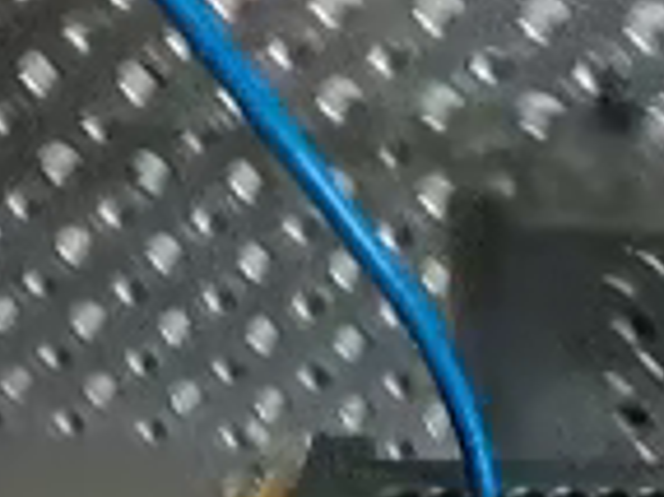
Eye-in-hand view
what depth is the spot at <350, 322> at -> 31.2 centimetres
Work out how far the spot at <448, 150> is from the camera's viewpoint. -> 28.4 centimetres
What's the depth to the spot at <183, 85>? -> 28.8 centimetres
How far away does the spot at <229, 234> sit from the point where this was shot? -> 30.6 centimetres
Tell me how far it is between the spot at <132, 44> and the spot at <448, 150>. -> 6.5 centimetres
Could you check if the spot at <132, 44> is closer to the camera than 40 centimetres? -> Yes
